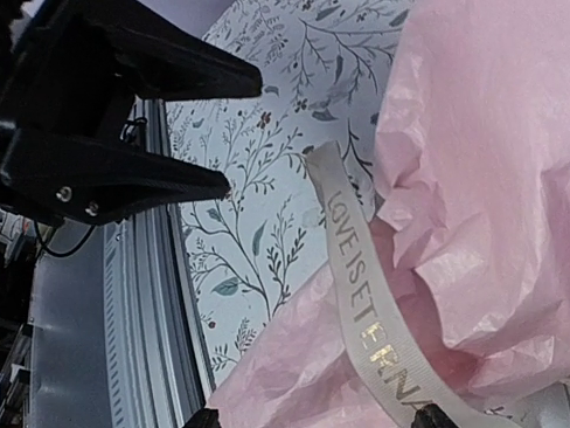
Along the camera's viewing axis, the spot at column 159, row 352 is 340 millimeters out.
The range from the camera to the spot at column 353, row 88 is 299 millimeters.
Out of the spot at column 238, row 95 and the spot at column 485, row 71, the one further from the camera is the spot at column 238, row 95.
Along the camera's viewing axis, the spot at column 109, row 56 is 153 millimeters out.
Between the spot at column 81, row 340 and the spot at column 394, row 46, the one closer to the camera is the spot at column 394, row 46.
